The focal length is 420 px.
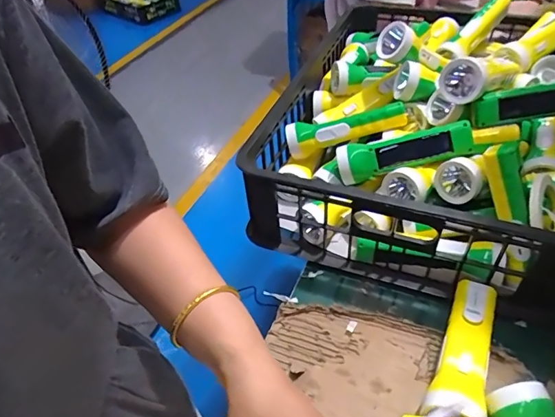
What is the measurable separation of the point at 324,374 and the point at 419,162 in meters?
0.28

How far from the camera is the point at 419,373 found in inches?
17.26

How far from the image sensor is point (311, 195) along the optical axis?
48.4cm

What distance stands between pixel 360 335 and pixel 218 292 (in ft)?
0.72

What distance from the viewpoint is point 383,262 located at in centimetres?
52.4

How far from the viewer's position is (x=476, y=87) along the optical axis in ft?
1.64

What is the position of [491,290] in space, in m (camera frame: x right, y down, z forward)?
(0.238, 0.090, 0.466)

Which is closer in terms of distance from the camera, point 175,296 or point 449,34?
point 175,296

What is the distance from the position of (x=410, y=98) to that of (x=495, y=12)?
0.31 m

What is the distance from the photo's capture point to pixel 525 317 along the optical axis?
19.13 inches

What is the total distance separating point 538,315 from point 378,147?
10.62 inches

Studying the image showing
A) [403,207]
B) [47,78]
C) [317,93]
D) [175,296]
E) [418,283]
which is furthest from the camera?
[317,93]

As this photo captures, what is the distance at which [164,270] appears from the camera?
326 mm

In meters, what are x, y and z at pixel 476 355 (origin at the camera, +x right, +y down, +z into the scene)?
(0.191, 0.141, 0.403)

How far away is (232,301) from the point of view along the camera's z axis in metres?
0.32

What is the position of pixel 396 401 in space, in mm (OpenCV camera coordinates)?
(118, 192, 419)

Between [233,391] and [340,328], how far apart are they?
8.66 inches

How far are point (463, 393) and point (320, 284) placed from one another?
0.21 m

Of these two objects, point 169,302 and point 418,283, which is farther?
point 418,283

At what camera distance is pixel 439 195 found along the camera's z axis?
1.706 feet

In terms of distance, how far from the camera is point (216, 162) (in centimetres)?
214.3

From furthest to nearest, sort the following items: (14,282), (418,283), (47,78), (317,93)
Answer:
(317,93) > (418,283) > (47,78) > (14,282)

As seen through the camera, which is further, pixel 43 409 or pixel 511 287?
pixel 511 287
